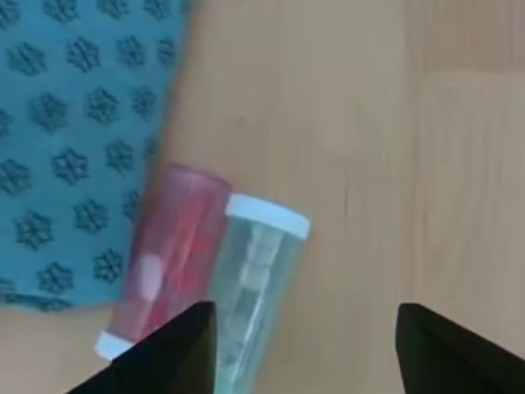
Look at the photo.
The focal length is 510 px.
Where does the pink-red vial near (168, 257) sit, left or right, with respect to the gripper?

left

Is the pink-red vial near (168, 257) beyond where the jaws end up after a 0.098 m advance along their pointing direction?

No

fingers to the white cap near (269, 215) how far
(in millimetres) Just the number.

64

